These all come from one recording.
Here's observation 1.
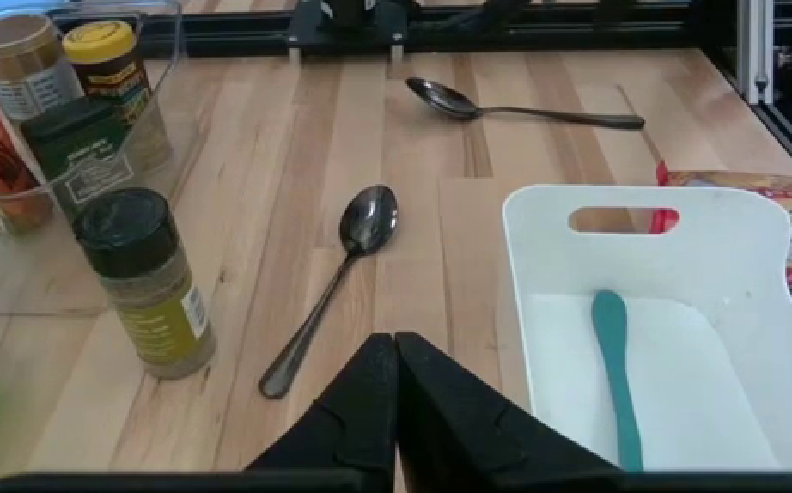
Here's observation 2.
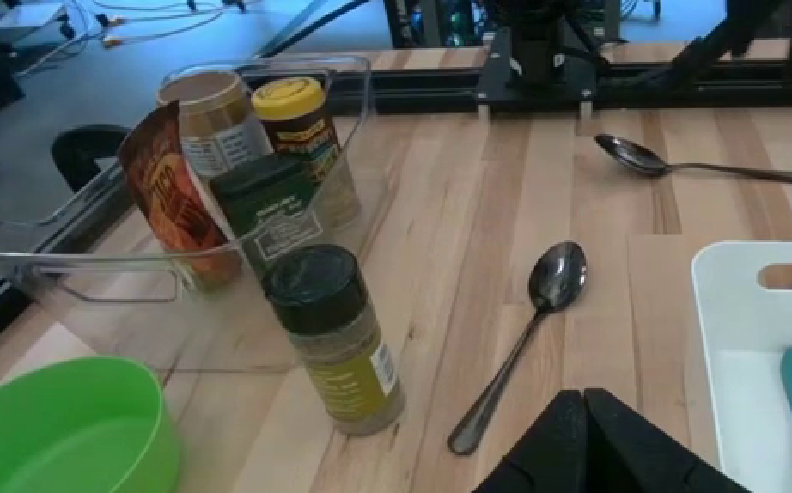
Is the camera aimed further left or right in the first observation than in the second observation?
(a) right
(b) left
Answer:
(a) right
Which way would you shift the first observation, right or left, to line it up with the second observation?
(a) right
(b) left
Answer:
(a) right
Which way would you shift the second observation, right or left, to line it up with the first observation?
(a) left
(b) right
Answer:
(a) left
